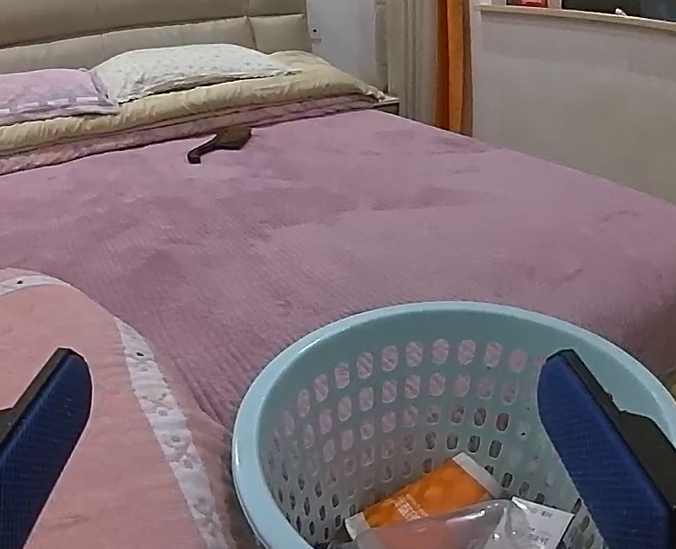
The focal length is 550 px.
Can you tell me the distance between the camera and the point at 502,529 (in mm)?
335

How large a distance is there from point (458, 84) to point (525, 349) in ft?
6.948

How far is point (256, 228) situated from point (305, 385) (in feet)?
2.129

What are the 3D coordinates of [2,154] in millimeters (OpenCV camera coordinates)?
(-955, -316, 1341)

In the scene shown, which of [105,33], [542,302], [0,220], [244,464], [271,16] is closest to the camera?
[244,464]

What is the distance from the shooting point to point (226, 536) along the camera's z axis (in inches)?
9.13

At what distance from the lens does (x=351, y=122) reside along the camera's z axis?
5.713 ft

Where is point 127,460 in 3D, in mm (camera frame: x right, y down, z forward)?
(-103, 95, 251)

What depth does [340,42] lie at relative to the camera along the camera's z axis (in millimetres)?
2591

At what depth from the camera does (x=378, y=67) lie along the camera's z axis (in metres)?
2.712

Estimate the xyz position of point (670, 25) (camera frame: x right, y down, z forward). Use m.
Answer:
(1.086, -0.764, 1.418)

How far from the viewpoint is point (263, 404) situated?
0.316 m

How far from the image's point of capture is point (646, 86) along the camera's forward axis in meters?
1.587

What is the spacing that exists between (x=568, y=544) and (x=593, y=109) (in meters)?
1.829

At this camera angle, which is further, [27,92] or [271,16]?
[271,16]

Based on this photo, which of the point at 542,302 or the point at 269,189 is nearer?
the point at 542,302

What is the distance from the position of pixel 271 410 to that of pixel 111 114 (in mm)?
1456

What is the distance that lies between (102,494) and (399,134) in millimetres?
1484

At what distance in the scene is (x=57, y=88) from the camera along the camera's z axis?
146.7cm

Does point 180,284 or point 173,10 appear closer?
point 180,284

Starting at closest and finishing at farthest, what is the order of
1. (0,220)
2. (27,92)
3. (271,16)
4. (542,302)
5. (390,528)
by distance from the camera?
(390,528) < (542,302) < (0,220) < (27,92) < (271,16)

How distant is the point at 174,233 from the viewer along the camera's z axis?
38.20 inches

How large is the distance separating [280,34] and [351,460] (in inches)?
86.58
